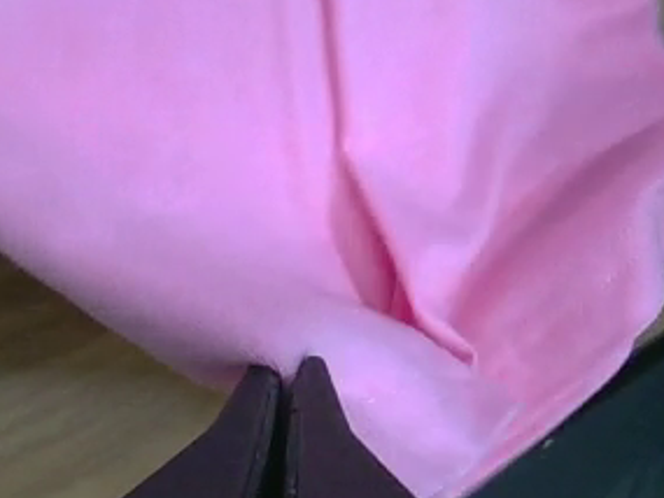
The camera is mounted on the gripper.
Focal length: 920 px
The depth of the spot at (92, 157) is 7 in.
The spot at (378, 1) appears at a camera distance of 9 in.
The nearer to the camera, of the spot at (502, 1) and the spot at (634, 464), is the spot at (502, 1).
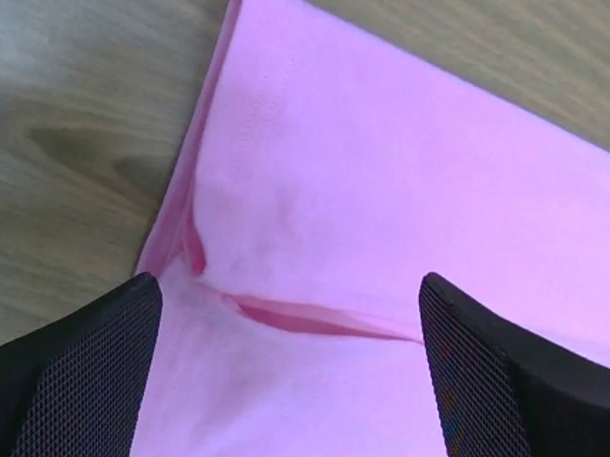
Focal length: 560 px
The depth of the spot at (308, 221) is 9 in.
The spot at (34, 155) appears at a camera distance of 7 in.
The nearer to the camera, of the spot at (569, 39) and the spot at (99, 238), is the spot at (99, 238).
